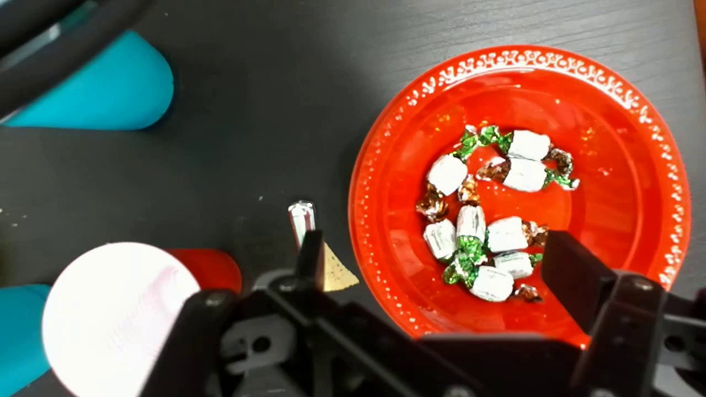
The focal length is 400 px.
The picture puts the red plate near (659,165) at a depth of 20.7 cm.
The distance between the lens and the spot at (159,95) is 26.2 cm.
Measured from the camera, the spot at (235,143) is 28.2 cm away.
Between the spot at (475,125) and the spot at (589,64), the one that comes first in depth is the spot at (589,64).
